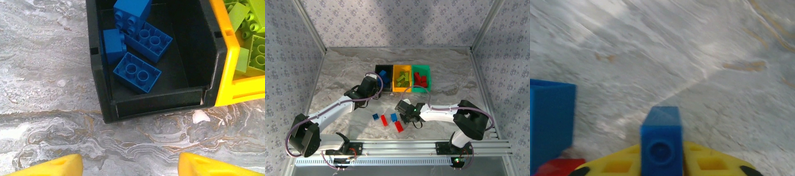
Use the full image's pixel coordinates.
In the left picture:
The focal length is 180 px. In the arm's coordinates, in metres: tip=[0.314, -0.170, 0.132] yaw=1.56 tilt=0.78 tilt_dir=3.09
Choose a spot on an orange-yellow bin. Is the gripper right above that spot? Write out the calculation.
Orange-yellow bin: at (226, 85)
Going straight down, the gripper lands at: (125, 159)
Offset right in the picture ≈ 0.098 m
Offset up in the picture ≈ 0.070 m
Picture right, in the arm's axes = (cos(yaw), sin(yaw)) = (cos(1.56), sin(1.56)) = (0.011, 1.000)
Picture up, in the arm's axes = (-sin(yaw), cos(yaw)) = (-1.000, 0.011)
Move = offset right × picture right + offset up × picture up = 0.098 × (0.011, 1.000) + 0.070 × (-1.000, 0.011) = (-0.069, 0.099) m
New position = tip + move = (0.314, -0.170) + (-0.069, 0.099) = (0.245, -0.071) m
Length of the move = √((-0.069)² + 0.099²) = 0.121 m
Lined up (within 0.02 m)? 0.121 ≥ 0.02, so no
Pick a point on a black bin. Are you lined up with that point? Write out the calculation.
Black bin: at (97, 56)
Going straight down, the gripper lands at: (125, 159)
Offset right in the picture ≈ -0.026 m
Offset up in the picture ≈ 0.085 m
Picture right, in the arm's axes = (cos(yaw), sin(yaw)) = (cos(1.56), sin(1.56)) = (0.011, 1.000)
Picture up, in the arm's axes = (-sin(yaw), cos(yaw)) = (-1.000, 0.011)
Move = offset right × picture right + offset up × picture up = -0.026 × (0.011, 1.000) + 0.085 × (-1.000, 0.011) = (-0.085, -0.025) m
New position = tip + move = (0.314, -0.170) + (-0.085, -0.025) = (0.229, -0.195) m
Length of the move = √((-0.085)² + (-0.025)²) = 0.089 m
Lined up (within 0.02 m)? 0.089 ≥ 0.02, so no
